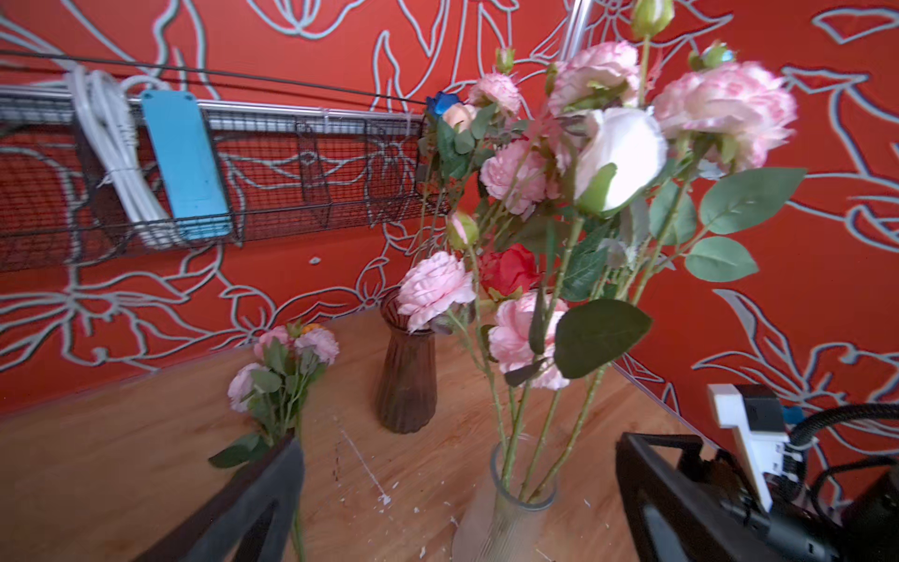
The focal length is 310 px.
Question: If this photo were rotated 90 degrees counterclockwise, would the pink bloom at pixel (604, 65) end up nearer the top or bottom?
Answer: top

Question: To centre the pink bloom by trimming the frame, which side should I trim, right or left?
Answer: left

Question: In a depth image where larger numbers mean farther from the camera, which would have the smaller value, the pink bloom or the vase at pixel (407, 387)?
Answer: the pink bloom

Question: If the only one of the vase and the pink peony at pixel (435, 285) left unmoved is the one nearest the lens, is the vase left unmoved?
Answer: no

